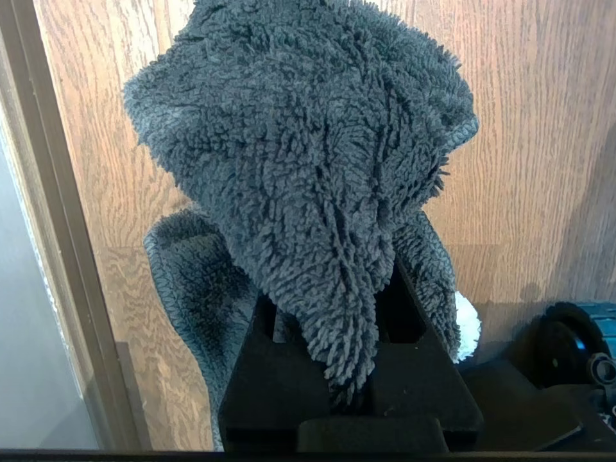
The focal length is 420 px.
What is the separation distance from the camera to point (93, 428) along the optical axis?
0.533 meters

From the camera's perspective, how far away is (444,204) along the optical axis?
0.499 metres

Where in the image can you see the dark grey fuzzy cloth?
(303,148)

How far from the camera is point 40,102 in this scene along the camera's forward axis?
40.8 cm

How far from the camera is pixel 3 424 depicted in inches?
15.21

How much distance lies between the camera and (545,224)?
1.678ft

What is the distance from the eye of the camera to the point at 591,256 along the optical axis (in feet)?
1.738

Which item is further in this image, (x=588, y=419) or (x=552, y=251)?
(x=552, y=251)

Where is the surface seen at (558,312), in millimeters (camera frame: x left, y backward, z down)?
(-310, -528, 102)

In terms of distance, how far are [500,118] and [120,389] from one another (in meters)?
0.600

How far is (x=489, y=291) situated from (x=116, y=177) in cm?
47.8

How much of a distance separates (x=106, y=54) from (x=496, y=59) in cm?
39.7

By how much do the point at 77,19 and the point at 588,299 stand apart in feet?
2.223

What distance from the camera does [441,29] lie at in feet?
1.391

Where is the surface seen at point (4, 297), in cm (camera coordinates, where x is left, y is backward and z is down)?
(29.0, -38.5, 6.3)

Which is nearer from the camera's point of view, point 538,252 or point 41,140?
point 41,140

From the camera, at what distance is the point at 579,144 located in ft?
1.553
